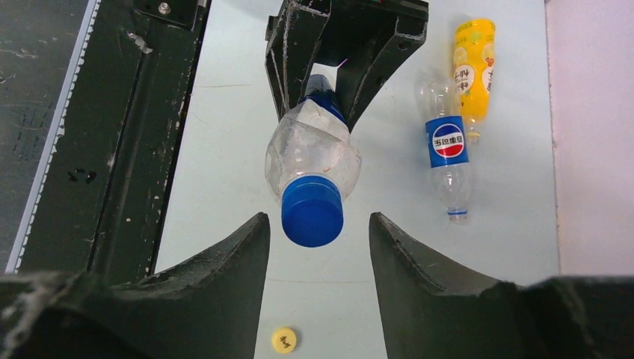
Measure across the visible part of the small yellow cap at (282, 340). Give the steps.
True span ≈ 3.2 cm
Edges: (271, 340), (297, 340)
Apparent span = 297 - 271 = 26 px
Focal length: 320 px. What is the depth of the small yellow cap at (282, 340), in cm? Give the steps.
Distance from the camera = focal length · true span / apparent span = 320 · 3.2 / 26 = 39.4 cm
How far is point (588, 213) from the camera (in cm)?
60.3
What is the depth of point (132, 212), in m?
0.371
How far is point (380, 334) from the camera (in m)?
0.460
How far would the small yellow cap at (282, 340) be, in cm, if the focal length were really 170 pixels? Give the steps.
Distance from the camera = focal length · true span / apparent span = 170 · 3.2 / 26 = 20.9 cm
